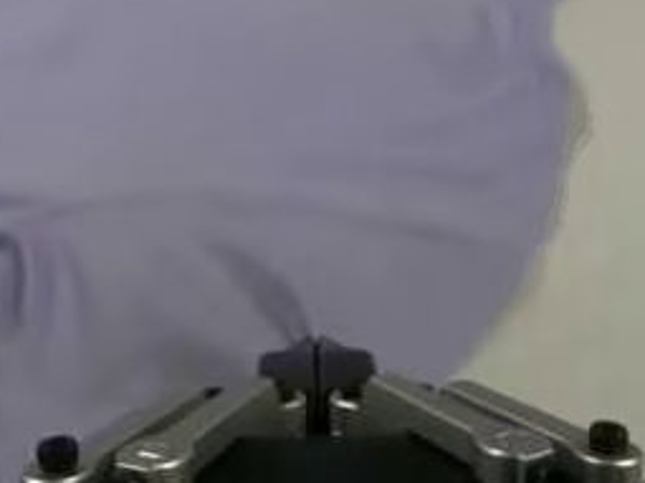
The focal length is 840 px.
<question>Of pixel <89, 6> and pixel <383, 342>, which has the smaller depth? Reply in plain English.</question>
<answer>Should be pixel <383, 342>.</answer>
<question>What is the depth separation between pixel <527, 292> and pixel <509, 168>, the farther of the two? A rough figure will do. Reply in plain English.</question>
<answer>Just about 5 centimeters.</answer>
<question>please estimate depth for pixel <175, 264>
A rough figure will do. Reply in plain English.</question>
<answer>Its depth is about 32 centimeters.</answer>
